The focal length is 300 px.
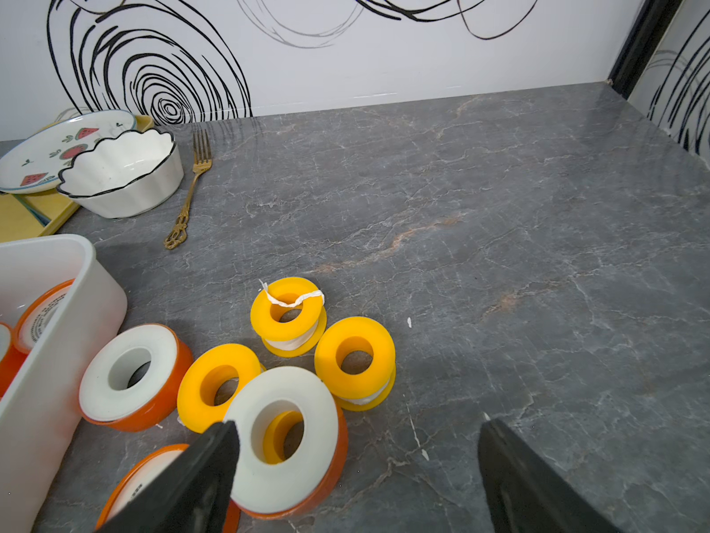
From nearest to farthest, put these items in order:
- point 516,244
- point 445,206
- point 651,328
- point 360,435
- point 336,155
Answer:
point 360,435
point 651,328
point 516,244
point 445,206
point 336,155

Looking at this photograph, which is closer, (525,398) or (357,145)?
(525,398)

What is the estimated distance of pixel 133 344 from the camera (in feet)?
0.770

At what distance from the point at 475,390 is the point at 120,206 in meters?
0.419

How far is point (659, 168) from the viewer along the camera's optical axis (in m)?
0.329

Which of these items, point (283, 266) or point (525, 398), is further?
point (283, 266)

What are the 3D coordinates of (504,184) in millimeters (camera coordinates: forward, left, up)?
(341, -172, 89)

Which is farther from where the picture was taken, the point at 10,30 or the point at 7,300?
the point at 10,30

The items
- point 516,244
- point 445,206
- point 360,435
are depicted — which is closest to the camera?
point 360,435

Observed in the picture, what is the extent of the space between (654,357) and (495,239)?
14.1cm

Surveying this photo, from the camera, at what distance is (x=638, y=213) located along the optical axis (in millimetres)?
294

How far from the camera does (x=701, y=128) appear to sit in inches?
14.95

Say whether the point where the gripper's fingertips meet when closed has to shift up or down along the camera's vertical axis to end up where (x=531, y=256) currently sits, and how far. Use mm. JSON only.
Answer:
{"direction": "up", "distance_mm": 59}

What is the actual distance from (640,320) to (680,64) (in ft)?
1.347

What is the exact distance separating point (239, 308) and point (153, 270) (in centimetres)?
11.9

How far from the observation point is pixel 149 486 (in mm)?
67

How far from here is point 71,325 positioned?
21.7 cm

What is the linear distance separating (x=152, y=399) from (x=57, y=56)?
1.959 ft

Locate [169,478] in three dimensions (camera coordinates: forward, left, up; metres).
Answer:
(0.069, 0.043, -0.045)

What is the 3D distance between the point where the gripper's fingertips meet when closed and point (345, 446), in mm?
101

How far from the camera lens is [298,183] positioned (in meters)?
0.385

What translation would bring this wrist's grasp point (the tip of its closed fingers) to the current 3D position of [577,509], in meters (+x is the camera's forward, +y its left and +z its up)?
(-0.036, -0.044, 0.005)

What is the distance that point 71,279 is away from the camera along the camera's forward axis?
28.4 cm

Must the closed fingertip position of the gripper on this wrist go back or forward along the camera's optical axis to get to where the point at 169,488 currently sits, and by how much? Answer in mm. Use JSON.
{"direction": "back", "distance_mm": 29}

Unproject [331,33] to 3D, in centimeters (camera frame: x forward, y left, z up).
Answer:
(45.4, 3.5, 33.3)

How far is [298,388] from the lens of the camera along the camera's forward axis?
17.9cm
